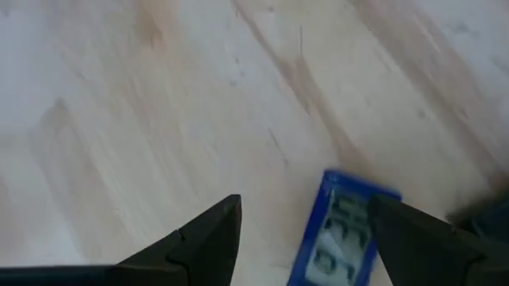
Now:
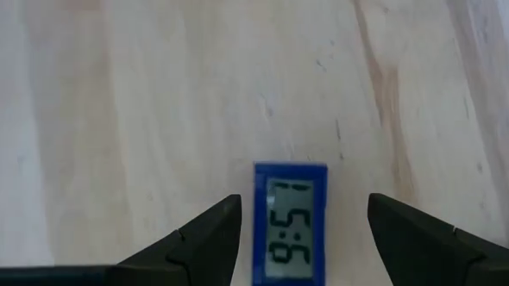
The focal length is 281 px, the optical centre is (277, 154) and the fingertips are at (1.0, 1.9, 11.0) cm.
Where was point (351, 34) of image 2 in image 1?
[250, 45]
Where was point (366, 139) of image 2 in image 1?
[301, 134]
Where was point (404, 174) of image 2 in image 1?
[348, 152]
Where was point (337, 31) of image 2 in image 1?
[238, 48]
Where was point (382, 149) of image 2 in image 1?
[319, 137]
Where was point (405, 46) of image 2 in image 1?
[301, 29]
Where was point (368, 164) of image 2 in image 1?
[312, 157]
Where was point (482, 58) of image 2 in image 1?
[380, 3]
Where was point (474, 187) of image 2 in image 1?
[422, 134]
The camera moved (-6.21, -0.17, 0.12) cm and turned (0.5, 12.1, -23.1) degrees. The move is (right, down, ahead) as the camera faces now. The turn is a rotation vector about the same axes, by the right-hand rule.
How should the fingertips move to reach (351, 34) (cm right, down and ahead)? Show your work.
In image 1: (250, 45)
Lens distortion: small
Corrected for the turn = (250, 45) rotated by (-0.5, -12.1, 23.1) degrees = (236, 31)
Shift in x = 236 − 351 = -115 px
Pixels from centre = 236 − 277 = -41 px
Depth = (focal length × move right − pixels from centre × move ahead) ÷ shift = (281 × (-6.21) − (-41) × 0.12) ÷ (-115) = (-1745.01 − (-4.92)) ÷ (-115) = -1740.09 ÷ (-115) = 15.1 cm
Right of the camera = (x − centre x) × depth ÷ focal length = (351 − 277) × 15.1 ÷ 281 = 4.0 cm
Down from the camera = (y − centre y) × depth ÷ focal length = (34 − 154) × 15.1 ÷ 281 = -6.4 cm
From the fingertips = (right, down, depth) − fingertips = (4.0, -6.4, 15.1) − (1.0, 1.9, 11.0) = (3.0, -8.3, 4.1) cm
If I closed now, would that point be between the fingertips? no
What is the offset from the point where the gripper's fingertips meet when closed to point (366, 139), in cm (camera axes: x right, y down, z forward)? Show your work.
In image 1: (301, 134)
Lens distortion: small
Corrected for the turn = (301, 134) rotated by (-0.5, -12.1, 23.1) degrees = (248, 136)
Shift in x = 248 − 366 = -118 px
Pixels from centre = 248 − 277 = -29 px
Depth = (focal length × move right − pixels from centre × move ahead) ÷ shift = (281 × (-6.21) − (-29) × 0.12) ÷ (-118) = (-1745.01 − (-3.48)) ÷ (-118) = -1741.53 ÷ (-118) = 14.8 cm
Right of the camera = (x − centre x) × depth ÷ focal length = (366 − 277) × 14.8 ÷ 281 = 4.7 cm
Down from the camera = (y − centre y) × depth ÷ focal length = (139 − 154) × 14.8 ÷ 281 = -0.8 cm
From the fingertips = (right, down, depth) − fingertips = (4.7, -0.8, 14.8) − (1.0, 1.9, 11.0) = (3.7, -2.7, 3.8) cm
If I closed now, would that point be between the fingertips? no
